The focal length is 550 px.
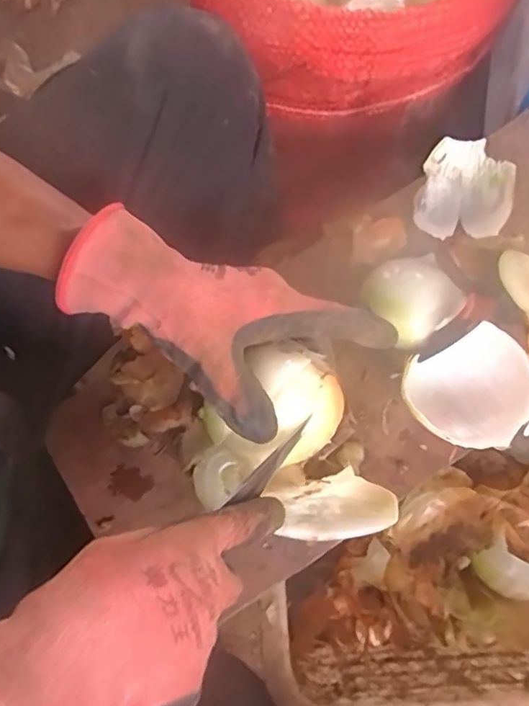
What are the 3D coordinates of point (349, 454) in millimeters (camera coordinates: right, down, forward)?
(60, 73, 391)

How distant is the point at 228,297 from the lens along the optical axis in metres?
0.32

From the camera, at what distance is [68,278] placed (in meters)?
0.32

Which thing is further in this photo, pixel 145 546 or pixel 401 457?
pixel 401 457

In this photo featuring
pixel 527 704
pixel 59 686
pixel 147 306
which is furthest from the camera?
pixel 527 704

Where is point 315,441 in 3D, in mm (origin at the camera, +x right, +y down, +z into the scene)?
(31, 55, 338)

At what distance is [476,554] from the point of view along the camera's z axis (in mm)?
490

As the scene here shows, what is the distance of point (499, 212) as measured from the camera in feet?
1.44

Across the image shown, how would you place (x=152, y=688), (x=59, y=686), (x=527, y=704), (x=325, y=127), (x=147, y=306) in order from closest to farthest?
(x=59, y=686), (x=152, y=688), (x=147, y=306), (x=527, y=704), (x=325, y=127)

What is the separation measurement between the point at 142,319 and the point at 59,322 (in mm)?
111

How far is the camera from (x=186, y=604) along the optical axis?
9.50 inches

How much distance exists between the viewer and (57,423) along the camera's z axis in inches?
15.88

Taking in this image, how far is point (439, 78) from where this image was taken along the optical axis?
0.52 meters

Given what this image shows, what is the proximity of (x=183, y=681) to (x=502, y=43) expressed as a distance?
719 mm

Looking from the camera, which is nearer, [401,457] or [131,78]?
[131,78]

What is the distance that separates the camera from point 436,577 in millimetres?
500

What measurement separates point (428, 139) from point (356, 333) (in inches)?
14.90

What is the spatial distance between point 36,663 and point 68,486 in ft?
0.62

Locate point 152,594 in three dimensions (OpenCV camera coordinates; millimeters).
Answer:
(-49, 105, 237)

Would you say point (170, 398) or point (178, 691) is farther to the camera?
point (170, 398)

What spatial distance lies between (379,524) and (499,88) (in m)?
0.58

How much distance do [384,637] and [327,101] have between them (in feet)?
1.67

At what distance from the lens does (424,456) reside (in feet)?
1.28
